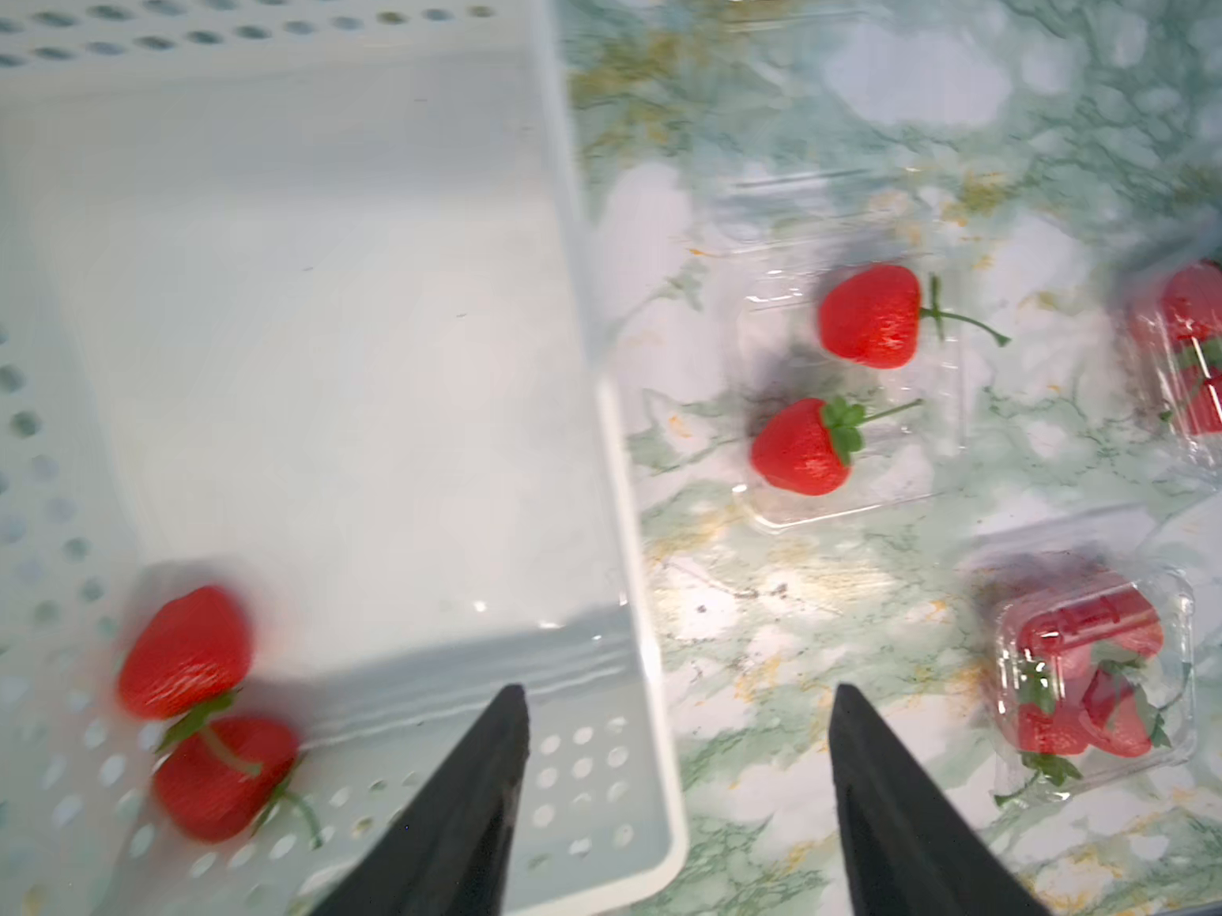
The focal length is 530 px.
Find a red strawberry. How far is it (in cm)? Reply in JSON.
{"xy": [191, 654], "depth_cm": 20.9}
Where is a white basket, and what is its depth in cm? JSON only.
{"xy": [233, 334], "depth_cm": 20.9}
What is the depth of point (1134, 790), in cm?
31.8
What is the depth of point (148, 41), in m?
0.192
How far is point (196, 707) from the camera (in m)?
0.216
